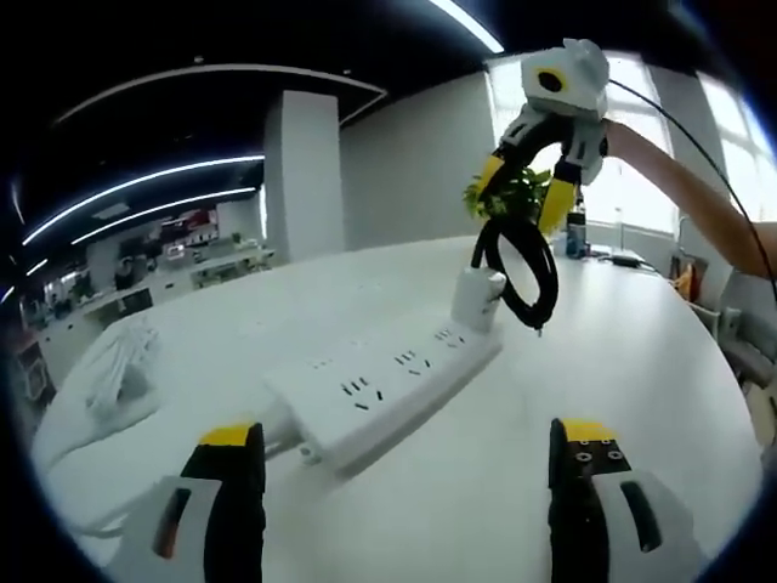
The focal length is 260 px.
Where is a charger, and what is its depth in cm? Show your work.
Position in the image: (477, 300)
Edges: (467, 326), (486, 267)
Size in pixels = sqrt((486 - 467)^2 + (326 - 267)^2) = 62 px
Real size ≈ 5.5 cm
Distance from the camera = focal length * real size / size in pixels = 260 * 5.5 / 62 = 23.1 cm
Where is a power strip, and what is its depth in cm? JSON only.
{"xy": [389, 391], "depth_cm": 15.3}
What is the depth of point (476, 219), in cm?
100.8
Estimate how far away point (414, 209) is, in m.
2.83
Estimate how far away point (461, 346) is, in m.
0.20
